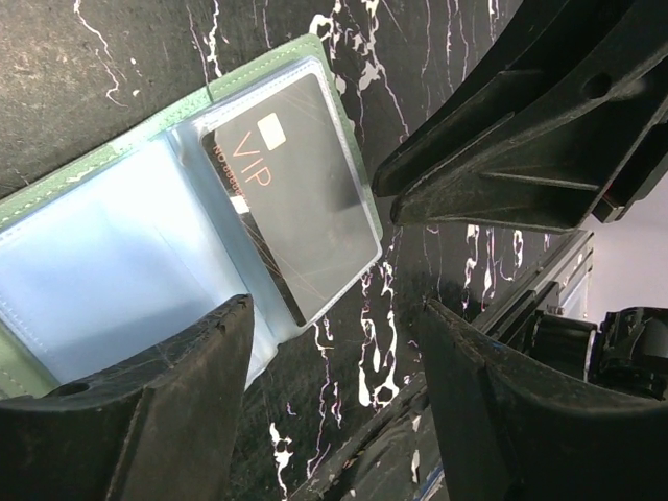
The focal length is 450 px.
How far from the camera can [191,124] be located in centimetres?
14.2

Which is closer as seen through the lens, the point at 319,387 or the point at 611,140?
the point at 611,140

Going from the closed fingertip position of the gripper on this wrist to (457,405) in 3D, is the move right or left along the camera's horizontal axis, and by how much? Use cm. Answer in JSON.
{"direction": "right", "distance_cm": 2.7}

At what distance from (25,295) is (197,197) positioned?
0.184ft

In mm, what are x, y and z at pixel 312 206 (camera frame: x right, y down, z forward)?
(-8, -17, 177)

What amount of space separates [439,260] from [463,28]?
156mm

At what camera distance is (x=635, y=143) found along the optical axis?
158mm

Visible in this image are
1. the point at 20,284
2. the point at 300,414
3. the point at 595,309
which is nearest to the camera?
the point at 20,284

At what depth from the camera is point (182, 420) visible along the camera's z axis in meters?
0.083

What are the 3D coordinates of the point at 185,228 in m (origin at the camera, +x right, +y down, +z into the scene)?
(-0.048, -0.007, 0.146)

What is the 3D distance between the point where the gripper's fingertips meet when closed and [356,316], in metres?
0.095

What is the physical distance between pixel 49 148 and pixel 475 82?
14.7 centimetres

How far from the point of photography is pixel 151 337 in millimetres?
140

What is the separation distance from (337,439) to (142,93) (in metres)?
0.190

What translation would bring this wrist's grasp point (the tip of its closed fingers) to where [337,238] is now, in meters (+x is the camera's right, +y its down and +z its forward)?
(0.001, -0.024, 0.040)

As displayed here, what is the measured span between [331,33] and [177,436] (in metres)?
0.182

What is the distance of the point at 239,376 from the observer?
0.128 meters

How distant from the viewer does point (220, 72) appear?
163mm

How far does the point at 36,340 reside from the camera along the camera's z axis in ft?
0.379

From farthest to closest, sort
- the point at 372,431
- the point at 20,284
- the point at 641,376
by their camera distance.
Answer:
the point at 641,376 → the point at 372,431 → the point at 20,284

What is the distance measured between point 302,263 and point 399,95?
0.126 m

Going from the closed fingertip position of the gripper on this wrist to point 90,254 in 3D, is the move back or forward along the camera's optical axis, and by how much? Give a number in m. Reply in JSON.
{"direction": "back", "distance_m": 0.025}

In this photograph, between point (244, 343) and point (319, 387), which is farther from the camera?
point (319, 387)

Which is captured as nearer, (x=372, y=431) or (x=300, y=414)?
(x=300, y=414)

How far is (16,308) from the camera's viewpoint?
11.1cm

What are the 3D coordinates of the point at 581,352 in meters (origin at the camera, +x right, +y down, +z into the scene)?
(0.239, 0.098, 0.426)

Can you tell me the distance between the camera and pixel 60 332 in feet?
0.393
